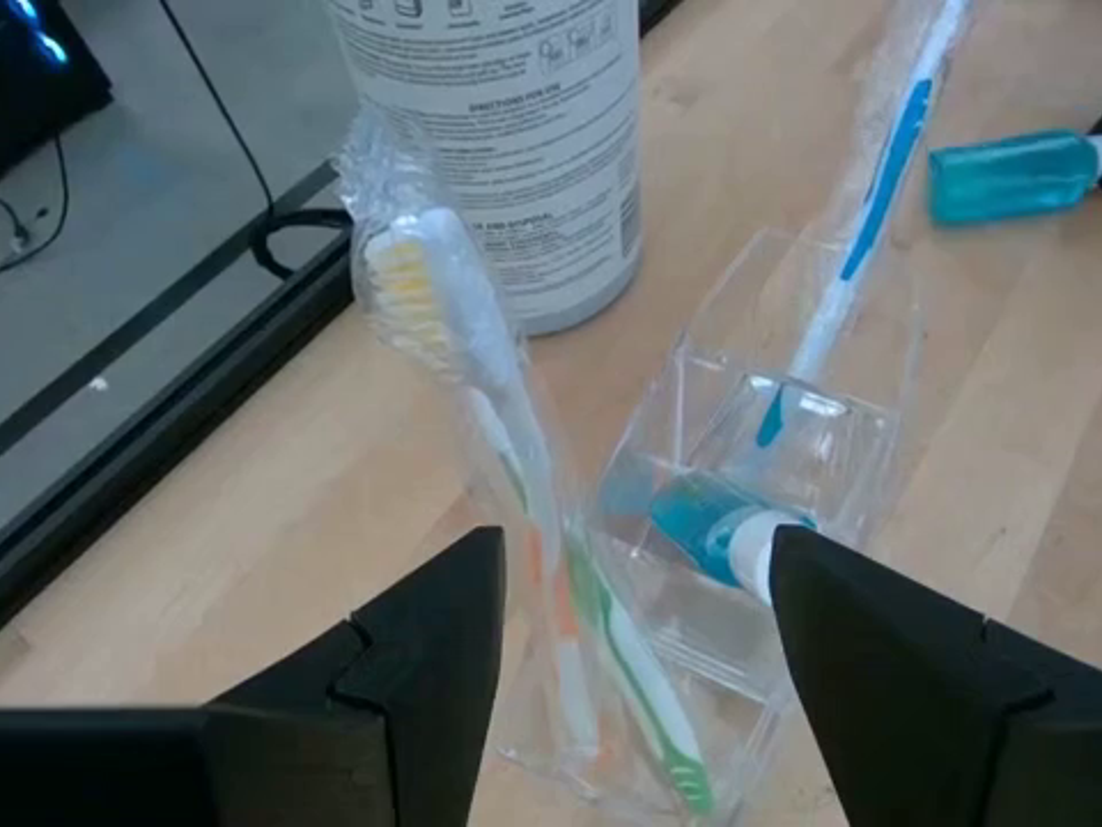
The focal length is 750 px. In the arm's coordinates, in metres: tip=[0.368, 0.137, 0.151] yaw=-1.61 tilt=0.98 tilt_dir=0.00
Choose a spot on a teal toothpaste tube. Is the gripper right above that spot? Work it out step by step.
Teal toothpaste tube: at (710, 529)
Going straight down, the gripper lands at: (634, 767)
Gap right in the image ≈ 0.029 m
Gap up in the image ≈ 0.067 m
Image right, in the arm's axes = (cos(yaw), sin(yaw)) = (cos(-1.61), sin(-1.61)) = (-0.039, -0.999)
Image up, in the arm's axes = (-sin(yaw), cos(yaw)) = (0.999, -0.039)
Move = gap right × image right + gap up × image up = 0.029 × (-0.039, -0.999) + 0.067 × (0.999, -0.039) = (0.066, -0.032) m
New position = tip + move = (0.368, 0.137) + (0.066, -0.032) = (0.434, 0.105) m
Length of the move = √(0.066² + (-0.032)²) = 0.073 m
Lined up (within 0.02 m)? 0.073 ≥ 0.02, so no
